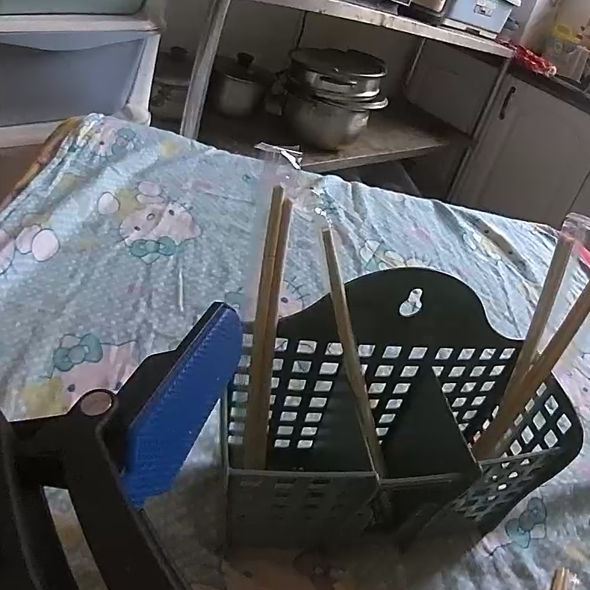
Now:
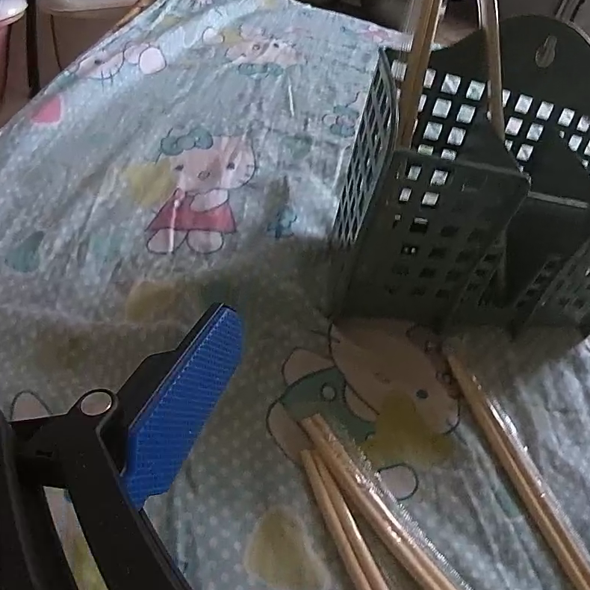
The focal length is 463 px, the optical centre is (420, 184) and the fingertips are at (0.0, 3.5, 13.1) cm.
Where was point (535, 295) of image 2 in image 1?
[422, 520]
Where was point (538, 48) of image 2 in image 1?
[402, 301]
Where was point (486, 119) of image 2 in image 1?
[347, 385]
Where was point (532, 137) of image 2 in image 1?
[405, 378]
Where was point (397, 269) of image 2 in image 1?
[270, 526]
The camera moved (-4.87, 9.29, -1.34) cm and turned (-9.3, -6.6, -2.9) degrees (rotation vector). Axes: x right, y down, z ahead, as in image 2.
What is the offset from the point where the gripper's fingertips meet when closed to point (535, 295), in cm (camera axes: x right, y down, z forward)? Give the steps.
Match in image 1: (422, 520)
Lens distortion: too large to triangulate
Depth by eye ≈ 24.8 cm
Right of the camera ≈ 6.5 cm
Down from the camera ≈ 6.2 cm
From the fingertips = (right, down, depth) − fingertips = (6.5, 6.2, 24.8) − (0.0, 3.5, 13.1) = (6.5, 2.7, 11.7) cm
Between the fingers? no
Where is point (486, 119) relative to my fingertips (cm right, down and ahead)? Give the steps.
Match in image 1: (347, 385)
Lens distortion: too large to triangulate
Depth by eye ≈ 23.6 cm
Right of the camera = (x − centre x) × depth / focal length = (486 − 420) × 23.6 / 463 = 3.4 cm
Down from the camera = (y − centre y) × depth / focal length = (119 − 184) × 23.6 / 463 = -3.3 cm
From the fingertips = (right, down, depth) − fingertips = (3.4, -3.3, 23.6) − (0.0, 3.5, 13.1) = (3.4, -6.8, 10.5) cm
Between the fingers? no
